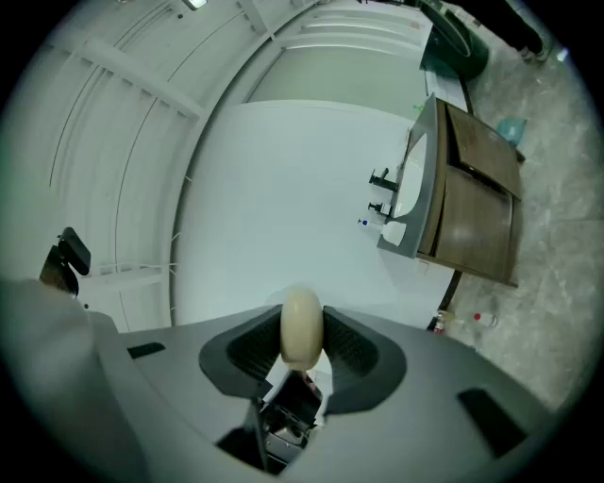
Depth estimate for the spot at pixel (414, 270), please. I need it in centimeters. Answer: About 81.7 cm from the camera.
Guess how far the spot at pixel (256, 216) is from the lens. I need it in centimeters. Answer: 111.1 cm from the camera.
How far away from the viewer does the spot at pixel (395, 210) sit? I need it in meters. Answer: Looks like 0.731 m.
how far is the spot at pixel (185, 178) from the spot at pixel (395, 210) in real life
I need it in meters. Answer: That's roughly 2.134 m.
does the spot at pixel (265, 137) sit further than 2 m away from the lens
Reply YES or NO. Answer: NO
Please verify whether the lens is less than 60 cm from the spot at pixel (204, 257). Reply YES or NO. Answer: NO
